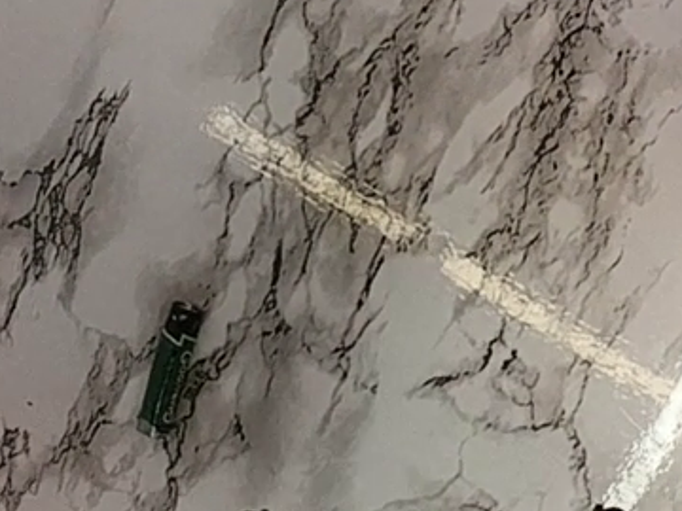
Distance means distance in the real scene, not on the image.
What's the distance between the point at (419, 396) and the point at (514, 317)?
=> around 3.7 centimetres
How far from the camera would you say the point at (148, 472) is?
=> around 19.6 centimetres
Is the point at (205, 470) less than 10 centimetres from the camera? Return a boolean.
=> false
